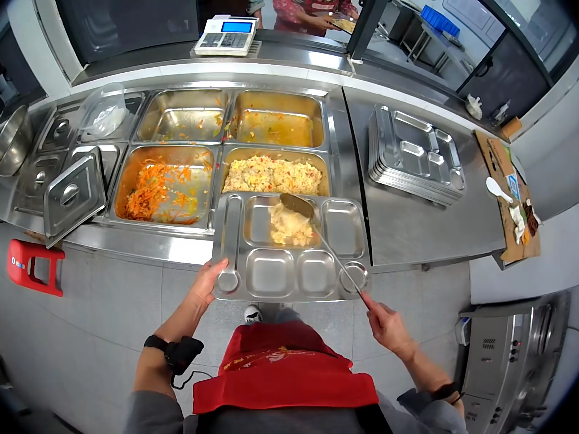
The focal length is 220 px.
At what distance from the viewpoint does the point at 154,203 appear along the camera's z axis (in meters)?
0.63

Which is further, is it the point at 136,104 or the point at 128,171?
the point at 136,104

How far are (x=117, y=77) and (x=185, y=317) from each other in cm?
107.6

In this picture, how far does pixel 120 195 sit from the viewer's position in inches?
21.24

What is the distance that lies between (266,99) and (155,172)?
486 mm

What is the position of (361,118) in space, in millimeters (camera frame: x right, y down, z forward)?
(273, -370, 751)

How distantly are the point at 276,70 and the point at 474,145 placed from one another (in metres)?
1.52

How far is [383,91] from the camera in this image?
78.5 centimetres

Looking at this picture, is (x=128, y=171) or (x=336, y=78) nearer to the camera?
(x=128, y=171)

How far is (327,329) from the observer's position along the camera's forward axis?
1344 mm

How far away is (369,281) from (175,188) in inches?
25.20

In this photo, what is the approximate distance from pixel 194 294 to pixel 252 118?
25.79 inches

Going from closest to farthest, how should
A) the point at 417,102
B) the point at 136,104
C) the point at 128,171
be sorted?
the point at 128,171 < the point at 136,104 < the point at 417,102

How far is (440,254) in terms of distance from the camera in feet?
2.07

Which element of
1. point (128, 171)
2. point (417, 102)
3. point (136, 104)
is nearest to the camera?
point (128, 171)

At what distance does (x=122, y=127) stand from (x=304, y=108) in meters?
0.70

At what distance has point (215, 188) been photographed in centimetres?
58.3

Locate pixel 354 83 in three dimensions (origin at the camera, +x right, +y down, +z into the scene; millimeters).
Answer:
(271, -543, 765)

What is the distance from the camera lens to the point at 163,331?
325 mm

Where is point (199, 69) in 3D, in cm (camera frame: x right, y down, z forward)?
(-35.8, -58.8, 69.1)

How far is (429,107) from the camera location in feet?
2.87

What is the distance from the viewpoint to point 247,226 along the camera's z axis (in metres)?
0.53
